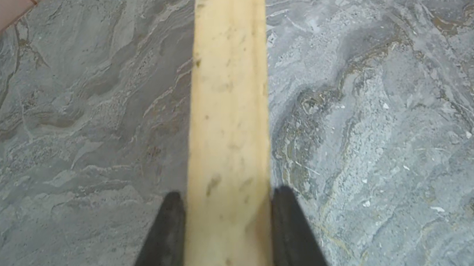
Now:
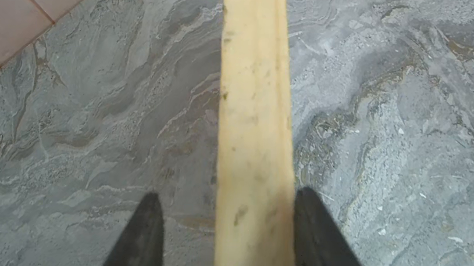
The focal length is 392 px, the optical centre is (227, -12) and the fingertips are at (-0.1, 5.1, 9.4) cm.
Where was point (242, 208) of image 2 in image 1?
[215, 178]
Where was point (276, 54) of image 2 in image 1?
[252, 20]
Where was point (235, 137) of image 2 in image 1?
[208, 105]
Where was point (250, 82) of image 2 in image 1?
[225, 48]
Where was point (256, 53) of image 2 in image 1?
[231, 18]
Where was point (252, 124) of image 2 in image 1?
[227, 91]
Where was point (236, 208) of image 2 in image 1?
[209, 177]
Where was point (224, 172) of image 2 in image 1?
[196, 141]
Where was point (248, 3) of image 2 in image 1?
out of view
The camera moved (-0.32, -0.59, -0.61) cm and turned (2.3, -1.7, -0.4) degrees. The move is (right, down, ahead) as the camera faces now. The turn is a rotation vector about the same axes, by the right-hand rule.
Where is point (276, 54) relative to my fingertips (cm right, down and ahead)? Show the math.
Same point in image 1: (252, 20)
Lens distortion: small, but non-square pixels can throw off triangulation
Estimated depth: about 10.3 cm
Right of the camera = (x - centre x) * depth / focal length = (276 - 227) * 10.3 / 392 = 1.3 cm
Down from the camera = (y - centre y) * depth / focal length = (54 - (-12)) * 10.3 / 392 = 1.7 cm
Offset = (right, down, depth) - fingertips = (1.3, 1.7, 10.3) - (-0.1, 5.1, 9.4) = (1.4, -3.4, 0.9) cm
Between the fingers? no
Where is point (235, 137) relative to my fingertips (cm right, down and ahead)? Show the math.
Same point in image 1: (208, 105)
Lens distortion: small, but non-square pixels can throw off triangulation
Estimated depth: about 9.4 cm
Right of the camera: about 0.2 cm
Down from the camera: about 3.3 cm
Offset = (right, down, depth) - fingertips = (0.2, 3.3, 9.4) - (-0.1, 5.1, 9.4) = (0.3, -1.8, 0.0) cm
Between the fingers? maybe
